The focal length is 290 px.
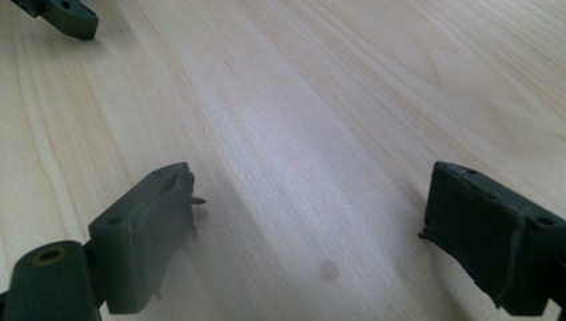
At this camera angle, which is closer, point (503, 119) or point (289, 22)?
point (503, 119)

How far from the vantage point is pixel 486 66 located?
0.431 feet

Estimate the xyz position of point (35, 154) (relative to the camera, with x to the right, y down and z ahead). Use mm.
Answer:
(-97, -2, 113)

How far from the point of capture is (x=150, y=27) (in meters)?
0.147

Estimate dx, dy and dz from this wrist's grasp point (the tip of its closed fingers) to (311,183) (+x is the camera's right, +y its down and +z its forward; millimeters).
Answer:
(2, 2, -6)

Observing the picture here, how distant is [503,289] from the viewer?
6.3 centimetres

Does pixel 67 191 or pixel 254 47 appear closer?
pixel 67 191

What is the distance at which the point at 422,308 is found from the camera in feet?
0.288

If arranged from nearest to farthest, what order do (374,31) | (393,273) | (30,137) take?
(393,273) → (30,137) → (374,31)

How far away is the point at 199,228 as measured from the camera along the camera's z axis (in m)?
0.100

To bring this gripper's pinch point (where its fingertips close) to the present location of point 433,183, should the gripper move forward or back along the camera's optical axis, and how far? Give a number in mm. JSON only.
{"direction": "back", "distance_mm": 29}

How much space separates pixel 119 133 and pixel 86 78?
0.123ft

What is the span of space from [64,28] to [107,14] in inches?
1.07

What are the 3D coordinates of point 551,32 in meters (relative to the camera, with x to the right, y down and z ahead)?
(0.130, -0.062, 0.140)

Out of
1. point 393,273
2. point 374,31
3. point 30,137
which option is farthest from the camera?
point 374,31

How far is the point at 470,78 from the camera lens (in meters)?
0.128

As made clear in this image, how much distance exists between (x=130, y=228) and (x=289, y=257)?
0.052 metres

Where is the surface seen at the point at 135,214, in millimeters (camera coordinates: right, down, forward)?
(-32, 12, 63)

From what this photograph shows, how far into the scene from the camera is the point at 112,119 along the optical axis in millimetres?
121

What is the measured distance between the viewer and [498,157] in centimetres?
11.0

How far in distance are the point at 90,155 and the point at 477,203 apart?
0.428 feet

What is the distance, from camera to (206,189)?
106 mm

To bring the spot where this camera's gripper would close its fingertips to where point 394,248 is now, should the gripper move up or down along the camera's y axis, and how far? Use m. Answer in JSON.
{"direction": "down", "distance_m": 0.023}

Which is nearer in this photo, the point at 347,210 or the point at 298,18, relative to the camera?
the point at 347,210

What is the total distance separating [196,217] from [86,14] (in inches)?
4.10

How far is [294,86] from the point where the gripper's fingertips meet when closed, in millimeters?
42
